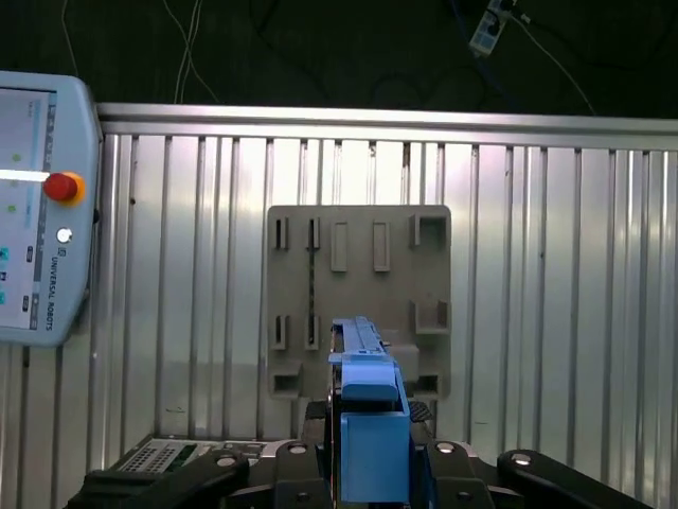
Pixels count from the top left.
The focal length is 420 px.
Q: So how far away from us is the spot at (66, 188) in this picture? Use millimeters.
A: 433 mm
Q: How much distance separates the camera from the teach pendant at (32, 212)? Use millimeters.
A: 458 mm
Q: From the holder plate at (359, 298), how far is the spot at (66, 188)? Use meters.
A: 0.332 m
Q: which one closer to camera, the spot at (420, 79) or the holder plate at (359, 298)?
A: the holder plate at (359, 298)
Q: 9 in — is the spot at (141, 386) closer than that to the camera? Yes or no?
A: no
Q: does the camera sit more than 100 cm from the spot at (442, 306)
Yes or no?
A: no
